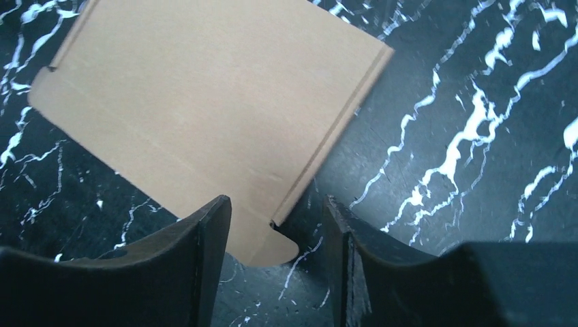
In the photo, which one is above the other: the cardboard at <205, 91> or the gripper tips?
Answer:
The cardboard at <205, 91> appears above the gripper tips in the photo.
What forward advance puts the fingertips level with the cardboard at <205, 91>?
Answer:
Something like 79 mm.
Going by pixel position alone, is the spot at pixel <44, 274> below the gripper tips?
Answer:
Yes.
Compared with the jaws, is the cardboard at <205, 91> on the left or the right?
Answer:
Left for the cardboard at <205, 91>.
